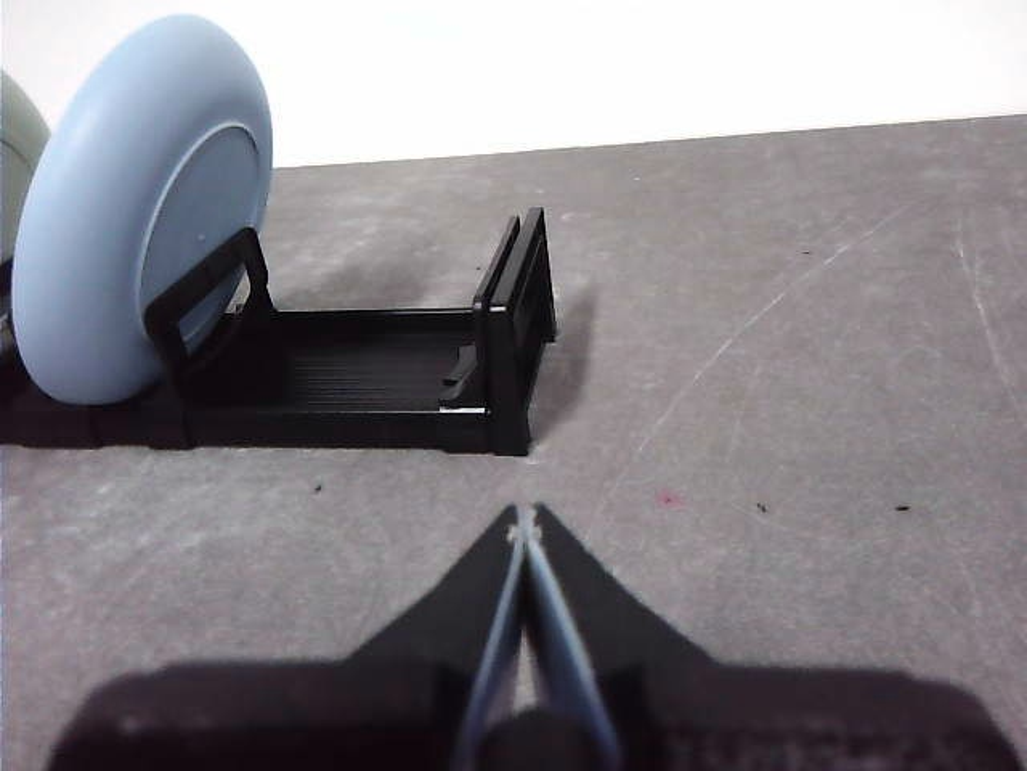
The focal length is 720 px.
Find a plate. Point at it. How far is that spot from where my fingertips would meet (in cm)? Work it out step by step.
Where the fingertips would meet: pixel (525, 523), depth: about 13.4 cm
Plate: pixel (154, 164), depth: about 29.8 cm
Ahead = object depth - fingertip depth = 29.8 - 13.4 = 16.4 cm
Right of the fingertips: about -15.2 cm
Down from the fingertips: about -11.6 cm
Straight-line distance = sqrt(ahead^2 + right^2 + down^2) = sqrt(16.4^2 + (-15.2)^2 + (-11.6)^2) = 25.2 cm
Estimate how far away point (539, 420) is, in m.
0.36
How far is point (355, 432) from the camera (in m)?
0.35
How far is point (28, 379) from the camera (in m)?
0.39
